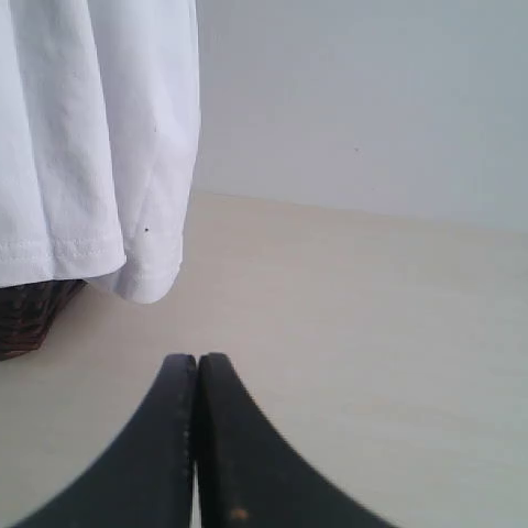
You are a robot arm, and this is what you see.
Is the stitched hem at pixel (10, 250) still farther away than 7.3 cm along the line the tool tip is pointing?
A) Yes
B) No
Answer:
A)
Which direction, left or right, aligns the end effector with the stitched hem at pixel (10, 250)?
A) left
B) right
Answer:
A)
